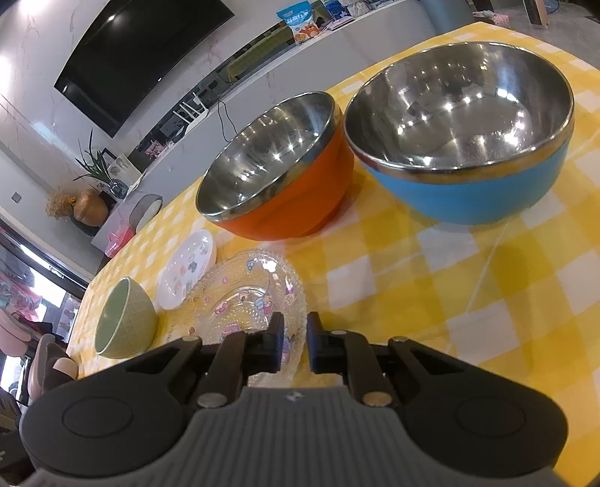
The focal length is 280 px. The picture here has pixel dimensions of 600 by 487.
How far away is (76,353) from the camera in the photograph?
454mm

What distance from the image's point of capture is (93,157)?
5.373 feet

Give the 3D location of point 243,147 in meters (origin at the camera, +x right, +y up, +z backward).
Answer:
(-0.046, 0.090, -0.226)

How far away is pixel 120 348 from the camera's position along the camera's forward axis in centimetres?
22.9

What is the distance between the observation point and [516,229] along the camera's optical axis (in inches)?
4.64

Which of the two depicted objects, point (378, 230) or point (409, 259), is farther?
point (378, 230)

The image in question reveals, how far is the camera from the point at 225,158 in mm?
229

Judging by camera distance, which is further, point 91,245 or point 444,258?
point 91,245

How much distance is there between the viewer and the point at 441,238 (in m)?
0.15

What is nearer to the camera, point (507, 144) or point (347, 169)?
point (507, 144)

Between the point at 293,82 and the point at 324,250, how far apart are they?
1.39m

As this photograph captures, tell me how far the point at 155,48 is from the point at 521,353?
183.9 centimetres

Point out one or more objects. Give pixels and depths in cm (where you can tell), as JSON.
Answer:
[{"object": "blue bowl", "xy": [465, 131], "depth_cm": 13.1}, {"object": "glass plate", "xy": [240, 296]}, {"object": "orange bowl", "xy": [278, 172]}, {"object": "green bowl", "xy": [126, 320], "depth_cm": 22.9}]

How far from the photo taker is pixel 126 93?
1315 mm

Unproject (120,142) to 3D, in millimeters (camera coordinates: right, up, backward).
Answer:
(-1303, 813, -1657)

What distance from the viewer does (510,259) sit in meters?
0.11

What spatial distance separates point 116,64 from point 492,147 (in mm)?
1913

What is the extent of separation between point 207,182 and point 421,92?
17.5cm
